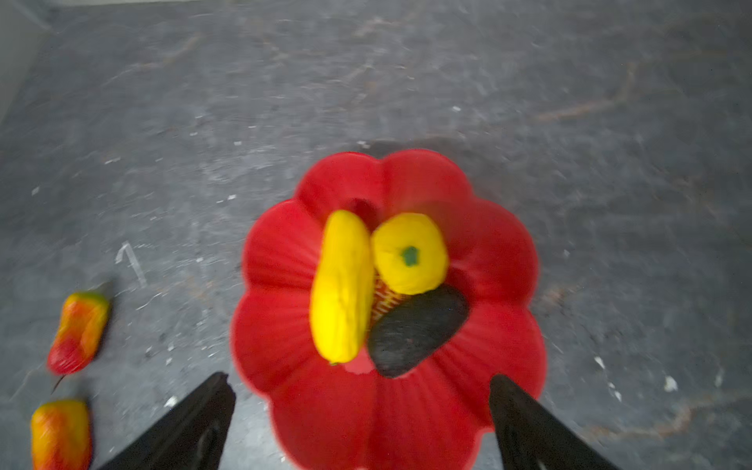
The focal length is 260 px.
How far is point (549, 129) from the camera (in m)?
0.265
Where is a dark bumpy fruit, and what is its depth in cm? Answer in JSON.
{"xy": [411, 331], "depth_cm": 20.1}
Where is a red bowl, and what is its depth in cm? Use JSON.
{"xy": [351, 420], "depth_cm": 21.4}
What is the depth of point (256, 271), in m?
0.245
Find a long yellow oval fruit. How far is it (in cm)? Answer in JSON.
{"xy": [343, 281], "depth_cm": 21.3}
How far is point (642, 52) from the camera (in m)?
0.265
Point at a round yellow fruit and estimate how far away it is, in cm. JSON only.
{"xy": [411, 257], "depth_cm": 19.6}
